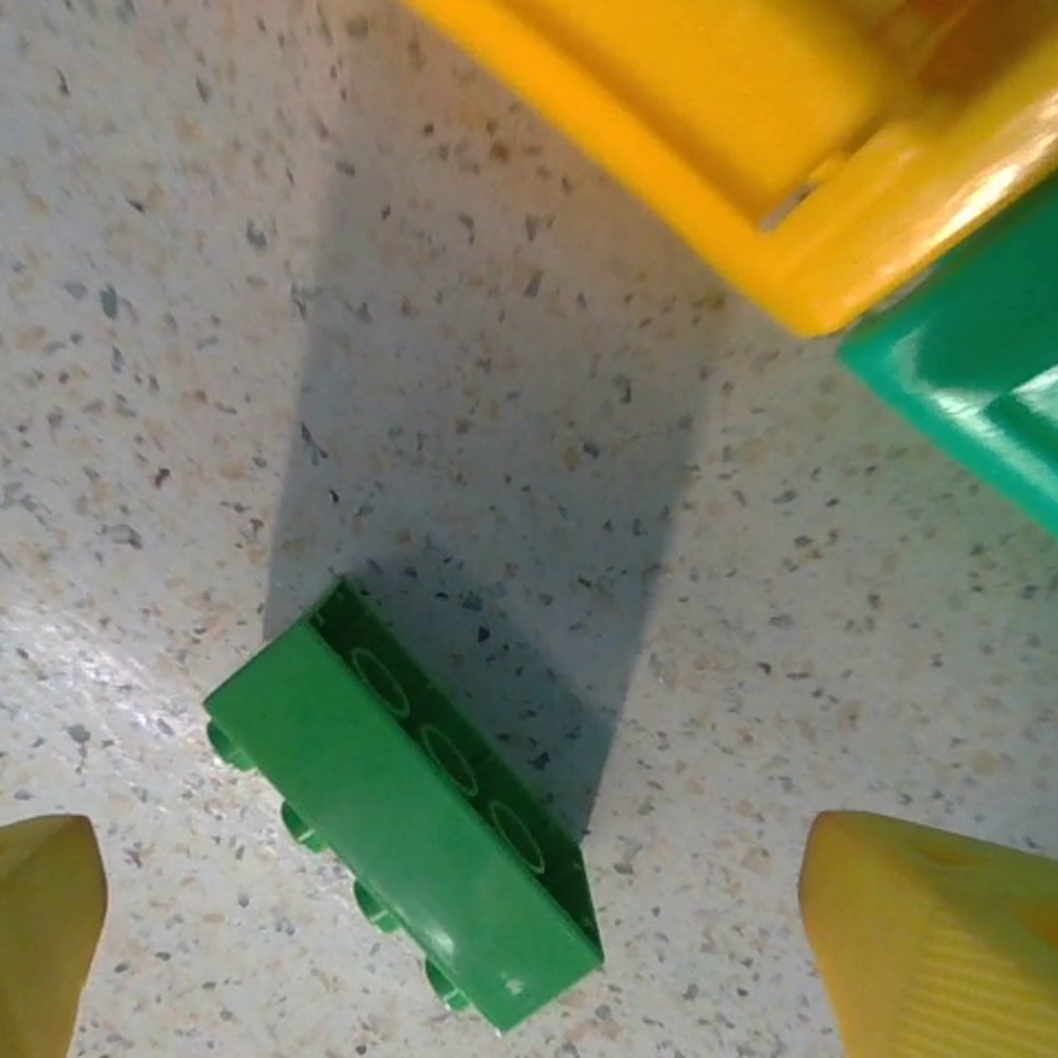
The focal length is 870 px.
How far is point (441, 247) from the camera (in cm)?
13.7
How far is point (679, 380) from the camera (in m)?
0.137
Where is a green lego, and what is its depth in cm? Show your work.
Location: (386, 781)
Opposite edges: (266, 649), (563, 990)
Size in pixels = √((563 - 266)² + (990 - 649)²) = 452 px
True size ≈ 6.3 cm
Depth = focal length × true size / size in pixels = 870 × 6.3 / 452 = 12.1 cm
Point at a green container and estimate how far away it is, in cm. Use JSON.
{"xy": [1010, 358], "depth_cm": 9.4}
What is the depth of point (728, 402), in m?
0.137
